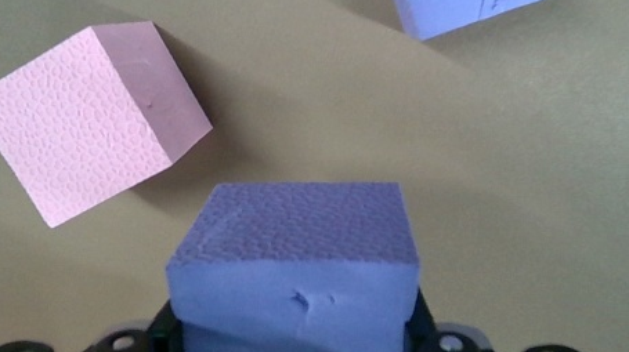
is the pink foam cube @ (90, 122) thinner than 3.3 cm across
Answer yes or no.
no
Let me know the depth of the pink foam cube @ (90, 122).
The depth of the pink foam cube @ (90, 122) is 20.5 cm.
